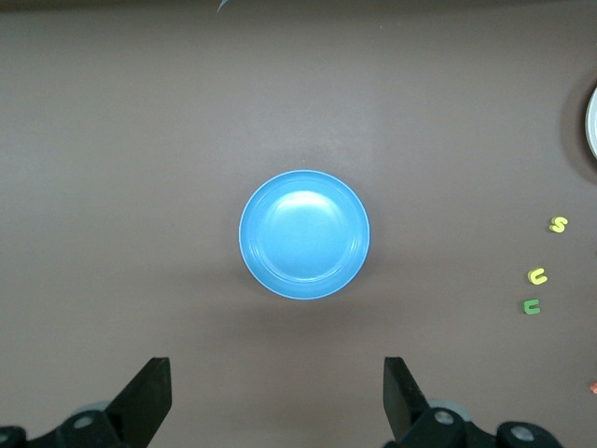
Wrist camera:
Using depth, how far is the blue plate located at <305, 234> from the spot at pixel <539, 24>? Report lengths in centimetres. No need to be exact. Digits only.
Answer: 47
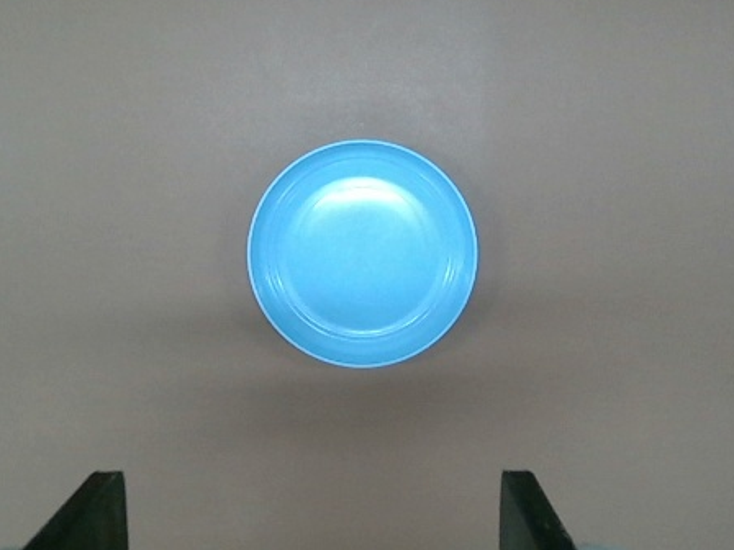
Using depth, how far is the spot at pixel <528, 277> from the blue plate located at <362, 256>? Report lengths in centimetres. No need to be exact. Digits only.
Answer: 15
